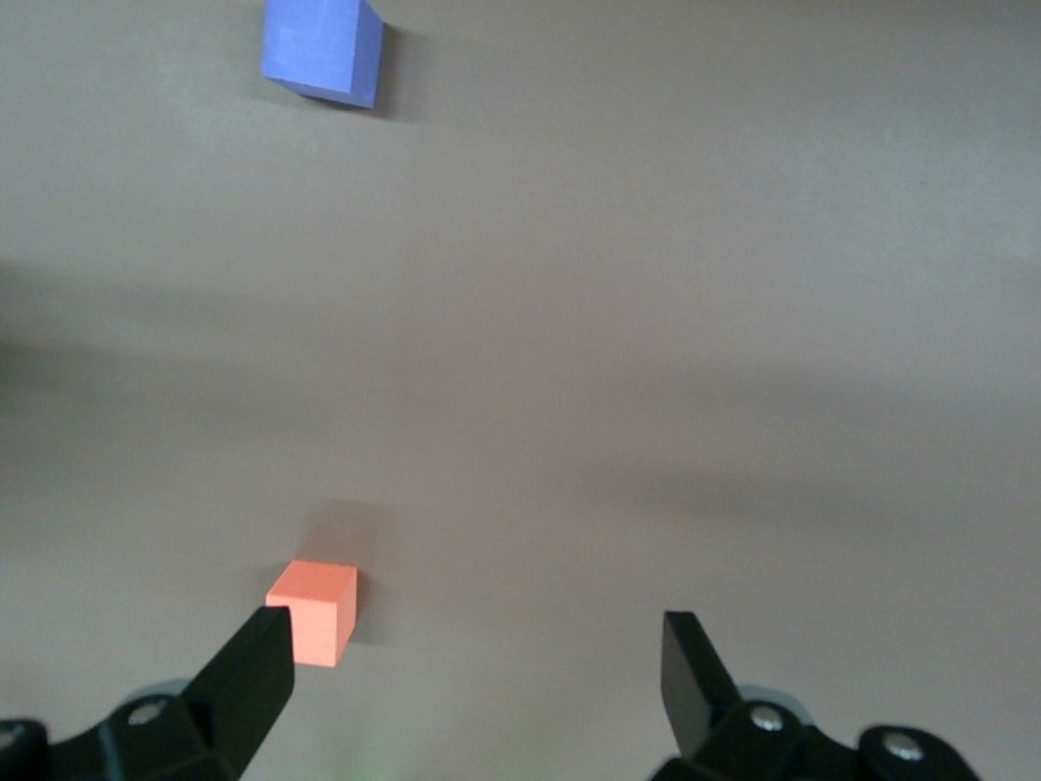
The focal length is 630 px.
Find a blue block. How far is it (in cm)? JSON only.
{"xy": [322, 44], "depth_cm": 40.8}
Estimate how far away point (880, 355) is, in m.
0.513
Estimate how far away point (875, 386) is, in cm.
52.0
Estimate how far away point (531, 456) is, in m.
0.543
